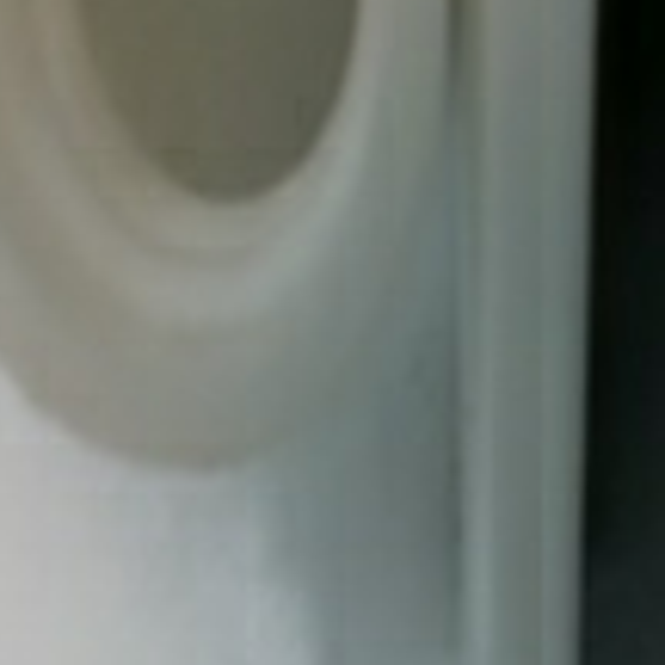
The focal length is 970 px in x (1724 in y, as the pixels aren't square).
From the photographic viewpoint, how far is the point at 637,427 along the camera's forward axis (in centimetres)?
9.5

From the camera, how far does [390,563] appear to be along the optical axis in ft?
0.269

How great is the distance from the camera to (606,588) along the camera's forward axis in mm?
98

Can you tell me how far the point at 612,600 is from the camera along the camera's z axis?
9.8cm

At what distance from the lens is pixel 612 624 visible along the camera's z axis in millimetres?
99
